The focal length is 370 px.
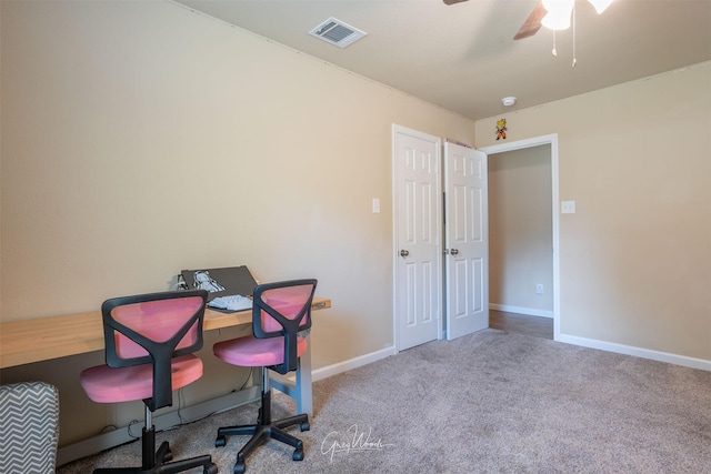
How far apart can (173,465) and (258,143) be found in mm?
1843

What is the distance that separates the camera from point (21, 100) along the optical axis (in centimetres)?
171

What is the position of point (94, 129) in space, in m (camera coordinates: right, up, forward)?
(-1.33, 0.55, 1.89)

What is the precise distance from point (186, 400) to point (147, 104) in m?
1.71

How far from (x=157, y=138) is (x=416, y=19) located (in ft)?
5.52

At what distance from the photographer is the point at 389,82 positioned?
326cm

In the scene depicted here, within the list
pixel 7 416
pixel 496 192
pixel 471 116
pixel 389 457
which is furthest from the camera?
pixel 496 192

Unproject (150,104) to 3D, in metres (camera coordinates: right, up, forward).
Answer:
(-1.14, 0.73, 2.06)

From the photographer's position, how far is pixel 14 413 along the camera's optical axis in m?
1.37

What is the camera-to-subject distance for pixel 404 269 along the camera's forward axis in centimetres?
347

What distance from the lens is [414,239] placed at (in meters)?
3.57

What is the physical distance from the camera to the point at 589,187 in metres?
3.54

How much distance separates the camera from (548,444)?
1906 mm

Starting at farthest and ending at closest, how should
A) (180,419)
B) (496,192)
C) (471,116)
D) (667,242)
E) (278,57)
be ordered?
(496,192) > (471,116) > (667,242) > (278,57) > (180,419)

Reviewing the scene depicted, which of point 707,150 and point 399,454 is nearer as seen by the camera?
point 399,454

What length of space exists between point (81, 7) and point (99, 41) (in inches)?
6.4

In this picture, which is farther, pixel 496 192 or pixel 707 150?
pixel 496 192

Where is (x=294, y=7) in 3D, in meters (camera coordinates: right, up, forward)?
(-0.35, 1.34, 2.17)

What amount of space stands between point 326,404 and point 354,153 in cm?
191

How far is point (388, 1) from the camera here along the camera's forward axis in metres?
2.11

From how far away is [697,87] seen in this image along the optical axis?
118 inches

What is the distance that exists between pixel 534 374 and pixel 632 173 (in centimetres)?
199

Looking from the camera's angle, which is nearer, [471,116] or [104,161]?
[104,161]
